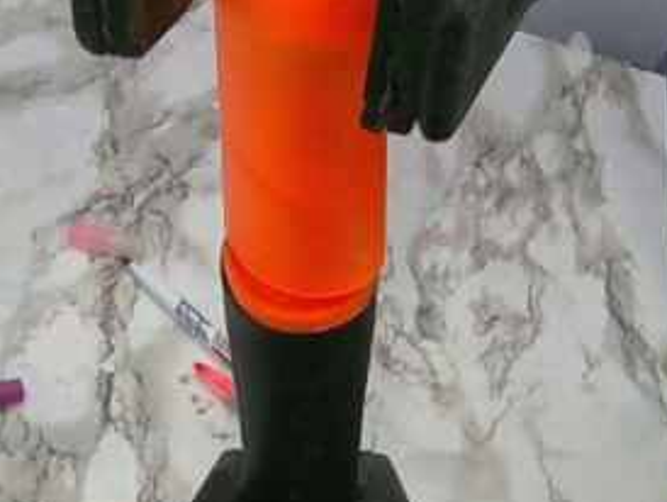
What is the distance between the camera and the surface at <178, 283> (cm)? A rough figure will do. 51 centimetres
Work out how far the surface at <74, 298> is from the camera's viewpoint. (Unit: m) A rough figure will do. 0.49 metres
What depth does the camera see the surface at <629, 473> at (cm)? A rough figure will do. 49 centimetres
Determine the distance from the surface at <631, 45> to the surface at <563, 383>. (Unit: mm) 371 millimetres
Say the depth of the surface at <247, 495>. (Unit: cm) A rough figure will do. 12 centimetres
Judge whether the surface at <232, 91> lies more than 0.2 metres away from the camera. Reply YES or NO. NO
